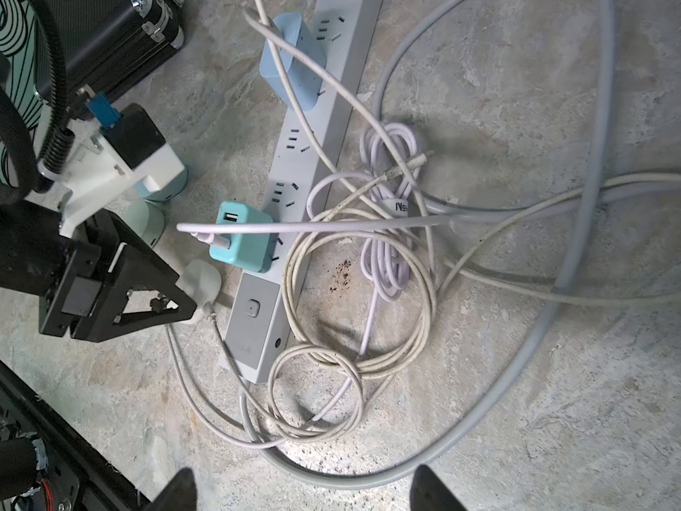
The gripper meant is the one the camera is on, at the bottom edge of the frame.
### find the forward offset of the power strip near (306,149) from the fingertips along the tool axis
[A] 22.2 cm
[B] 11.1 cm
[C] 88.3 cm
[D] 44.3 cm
[A] 22.2 cm

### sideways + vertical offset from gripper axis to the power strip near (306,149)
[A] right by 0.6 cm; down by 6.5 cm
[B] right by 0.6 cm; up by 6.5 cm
[B] right by 0.6 cm; up by 6.5 cm

